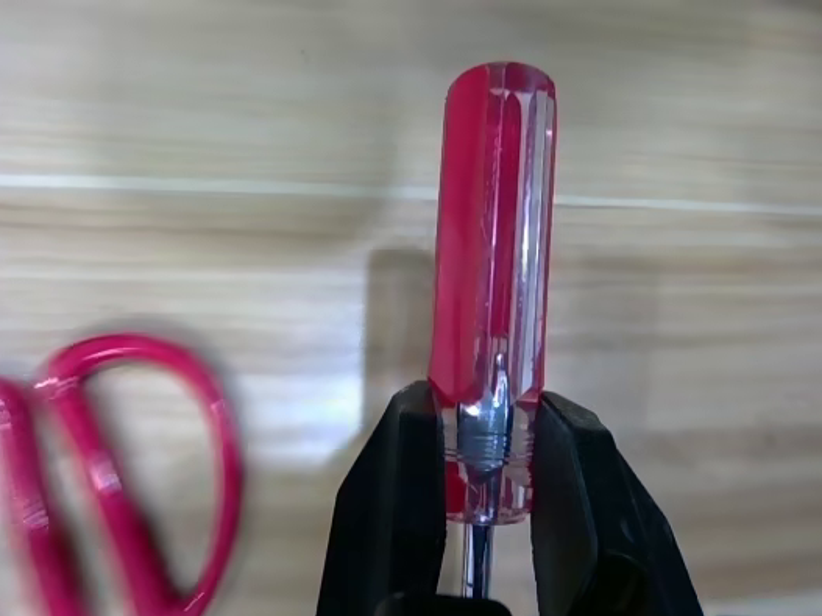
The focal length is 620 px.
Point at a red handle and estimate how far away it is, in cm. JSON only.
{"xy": [164, 612], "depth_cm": 16.2}
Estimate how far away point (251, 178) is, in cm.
18.9
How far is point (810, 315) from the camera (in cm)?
21.0
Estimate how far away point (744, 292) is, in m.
0.21
